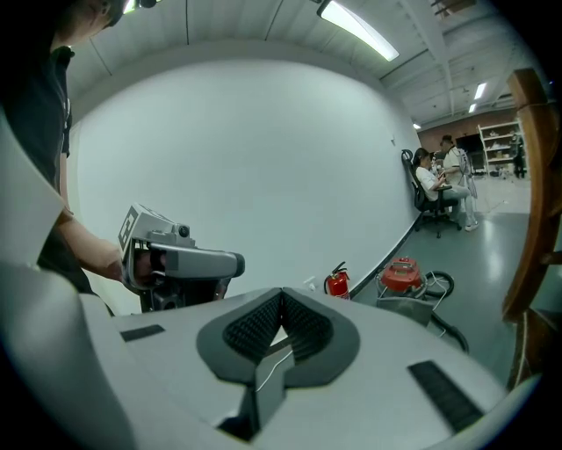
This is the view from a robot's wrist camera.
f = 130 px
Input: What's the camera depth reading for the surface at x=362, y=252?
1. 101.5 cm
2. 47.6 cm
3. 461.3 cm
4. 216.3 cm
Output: 1
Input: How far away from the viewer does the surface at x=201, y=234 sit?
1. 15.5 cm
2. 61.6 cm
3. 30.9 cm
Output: 2
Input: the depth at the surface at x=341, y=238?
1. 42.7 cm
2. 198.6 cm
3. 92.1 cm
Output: 3
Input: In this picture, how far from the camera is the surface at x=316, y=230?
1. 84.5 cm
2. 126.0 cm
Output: 1
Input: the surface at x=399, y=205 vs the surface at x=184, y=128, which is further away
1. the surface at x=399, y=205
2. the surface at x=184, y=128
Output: 1
